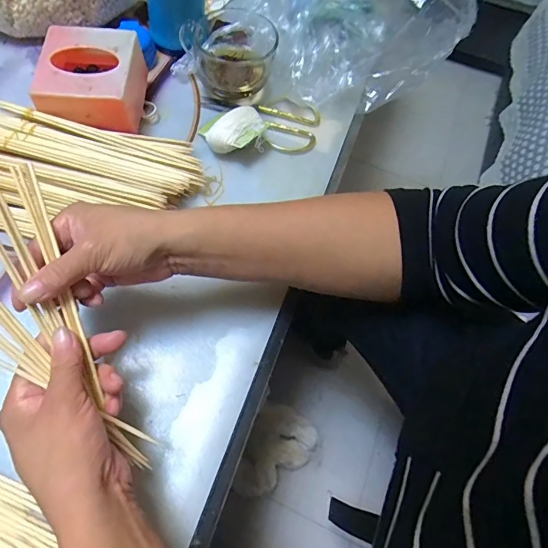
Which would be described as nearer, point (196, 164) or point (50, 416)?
point (50, 416)

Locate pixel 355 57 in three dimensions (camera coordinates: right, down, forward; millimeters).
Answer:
(115, -311, 572)

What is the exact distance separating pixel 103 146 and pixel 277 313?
275 mm

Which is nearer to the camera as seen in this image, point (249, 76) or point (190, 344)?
point (190, 344)

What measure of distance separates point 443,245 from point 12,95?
1.863ft

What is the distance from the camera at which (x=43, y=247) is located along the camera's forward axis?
0.292 metres

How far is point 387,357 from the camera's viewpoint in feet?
1.550

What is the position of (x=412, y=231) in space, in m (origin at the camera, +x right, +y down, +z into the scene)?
(0.129, -0.042, 0.402)

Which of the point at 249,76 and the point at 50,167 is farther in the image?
the point at 249,76

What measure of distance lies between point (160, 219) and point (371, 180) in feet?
3.138

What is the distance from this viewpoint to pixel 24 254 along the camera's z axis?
0.926 ft

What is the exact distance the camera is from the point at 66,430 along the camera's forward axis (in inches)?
9.99

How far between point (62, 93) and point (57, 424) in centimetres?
35.2

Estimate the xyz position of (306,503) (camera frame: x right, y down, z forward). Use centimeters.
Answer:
(5.0, 40.0, 77.7)

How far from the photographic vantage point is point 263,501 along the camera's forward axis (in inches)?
30.16

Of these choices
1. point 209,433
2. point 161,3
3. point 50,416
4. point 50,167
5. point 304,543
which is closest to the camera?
point 50,416

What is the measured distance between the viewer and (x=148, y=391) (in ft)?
1.259

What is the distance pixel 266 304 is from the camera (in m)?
0.419

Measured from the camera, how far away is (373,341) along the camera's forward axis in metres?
0.474

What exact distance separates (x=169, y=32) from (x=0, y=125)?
26.9 centimetres

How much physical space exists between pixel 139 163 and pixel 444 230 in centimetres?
32.0

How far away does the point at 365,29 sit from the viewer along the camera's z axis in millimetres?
577

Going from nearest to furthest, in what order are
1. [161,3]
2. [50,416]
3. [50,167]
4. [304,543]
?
[50,416] → [50,167] → [161,3] → [304,543]
